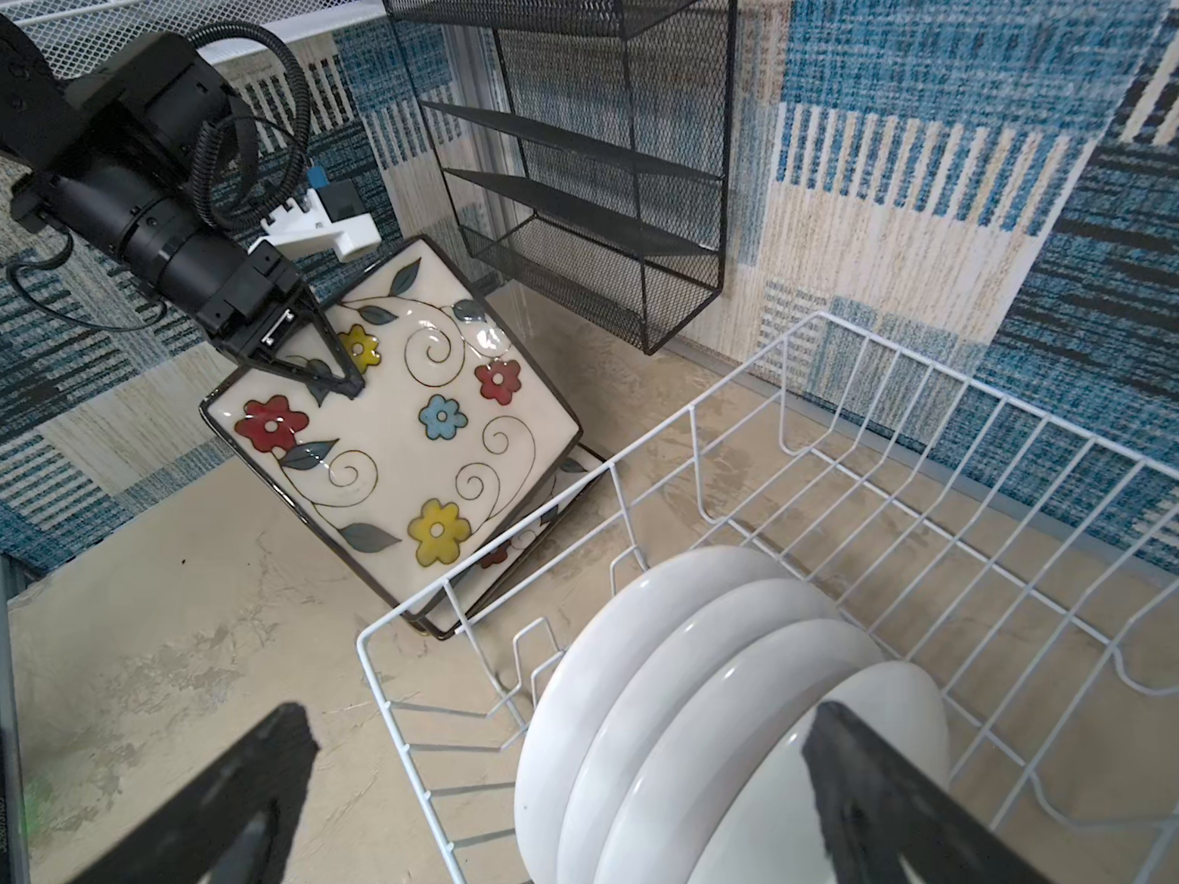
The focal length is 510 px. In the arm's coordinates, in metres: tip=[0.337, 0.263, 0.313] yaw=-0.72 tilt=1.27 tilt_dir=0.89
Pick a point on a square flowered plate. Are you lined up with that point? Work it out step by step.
Square flowered plate: at (410, 467)
Where the gripper would land if it went straight down: (603, 875)
Gap right in the picture ≈ -0.137 m
Gap up in the picture ≈ 0.249 m
Picture right, in the arm's axes = (cos(yaw), sin(yaw)) = (cos(-0.72), sin(-0.72)) = (0.752, -0.659)
Picture up, in the arm's axes = (-sin(yaw), cos(yaw)) = (0.659, 0.752)
Move = gap right × picture right + gap up × picture up = -0.137 × (0.752, -0.659) + 0.249 × (0.659, 0.752) = (0.061, 0.278) m
Target = tip + move = (0.337, 0.263) + (0.061, 0.278) = (0.398, 0.541) m
Length of the move = √(0.061² + 0.278²) = 0.285 m
Lined up (within 0.02 m)? 0.285 ≥ 0.02, so no
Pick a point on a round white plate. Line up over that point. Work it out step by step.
Round white plate: at (762, 606)
Where the gripper would land if it went straight down: (603, 875)
Gap right in the picture ≈ 0.078 m
Gap up in the picture ≈ 0.082 m
Picture right, in the arm's axes = (cos(yaw), sin(yaw)) = (cos(-0.72), sin(-0.72)) = (0.752, -0.659)
Picture up, in the arm's axes = (-sin(yaw), cos(yaw)) = (0.659, 0.752)
Move = gap right × picture right + gap up × picture up = 0.078 × (0.752, -0.659) + 0.082 × (0.659, 0.752) = (0.113, 0.010) m
Target = tip + move = (0.337, 0.263) + (0.113, 0.010) = (0.450, 0.273) m
Length of the move = √(0.113² + 0.010²) = 0.113 m
Already lined up (within 0.02 m)? 0.113 ≥ 0.02, so no
